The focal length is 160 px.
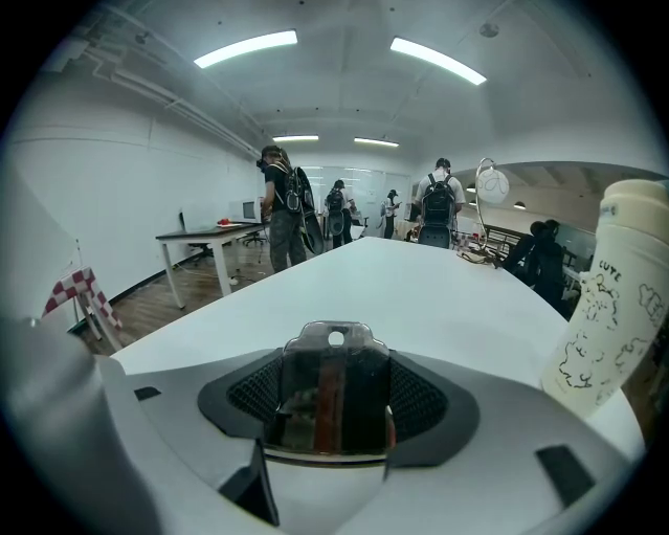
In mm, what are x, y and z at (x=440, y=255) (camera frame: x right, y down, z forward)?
(380, -42, 499)

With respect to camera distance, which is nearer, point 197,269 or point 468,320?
point 468,320

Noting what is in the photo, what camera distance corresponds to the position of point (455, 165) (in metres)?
2.758

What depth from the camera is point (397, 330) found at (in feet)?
0.539

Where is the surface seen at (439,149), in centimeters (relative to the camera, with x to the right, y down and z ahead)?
(283.0, -323.1, 318.0)

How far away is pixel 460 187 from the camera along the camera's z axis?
3.979 feet

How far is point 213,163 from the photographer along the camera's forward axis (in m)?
2.732

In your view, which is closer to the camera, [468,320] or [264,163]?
[468,320]

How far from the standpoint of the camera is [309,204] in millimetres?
1406

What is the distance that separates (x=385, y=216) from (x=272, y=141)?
4399mm

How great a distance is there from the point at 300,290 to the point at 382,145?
19.238 feet

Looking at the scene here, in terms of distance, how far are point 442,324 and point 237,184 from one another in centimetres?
523.6

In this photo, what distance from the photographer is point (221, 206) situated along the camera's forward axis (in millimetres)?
3283

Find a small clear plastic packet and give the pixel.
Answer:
(333, 393)

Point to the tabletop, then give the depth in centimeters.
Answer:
(398, 281), 28.8 centimeters

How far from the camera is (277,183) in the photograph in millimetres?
1258

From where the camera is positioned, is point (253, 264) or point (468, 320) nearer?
point (468, 320)

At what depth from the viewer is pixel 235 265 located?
247.5 centimetres

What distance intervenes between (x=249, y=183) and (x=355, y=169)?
3460mm
